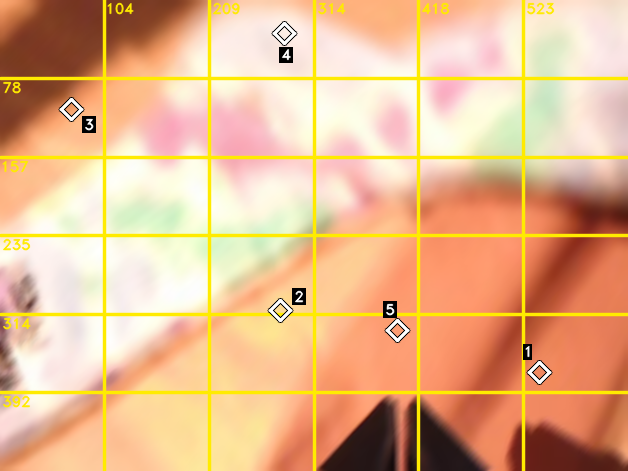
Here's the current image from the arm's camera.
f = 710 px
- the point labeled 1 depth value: 19 centimetres
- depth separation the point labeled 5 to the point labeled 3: 10 centimetres
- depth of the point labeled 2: 22 centimetres
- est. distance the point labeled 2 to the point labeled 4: 11 centimetres
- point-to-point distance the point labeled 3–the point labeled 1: 21 centimetres
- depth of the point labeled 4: 27 centimetres
